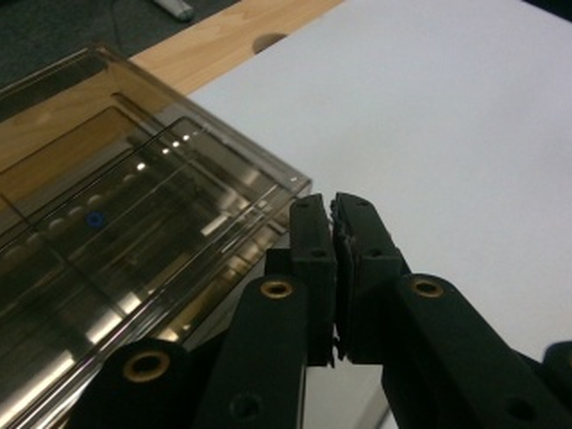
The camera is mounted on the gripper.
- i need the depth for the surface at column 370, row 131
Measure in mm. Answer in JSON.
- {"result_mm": 314}
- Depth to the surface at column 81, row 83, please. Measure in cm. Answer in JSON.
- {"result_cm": 19.4}
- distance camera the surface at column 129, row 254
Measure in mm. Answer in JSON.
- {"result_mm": 243}
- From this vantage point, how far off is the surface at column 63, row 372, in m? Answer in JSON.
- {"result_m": 0.206}
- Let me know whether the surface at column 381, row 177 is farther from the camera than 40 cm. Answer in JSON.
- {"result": false}
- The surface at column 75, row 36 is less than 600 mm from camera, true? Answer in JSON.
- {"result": false}
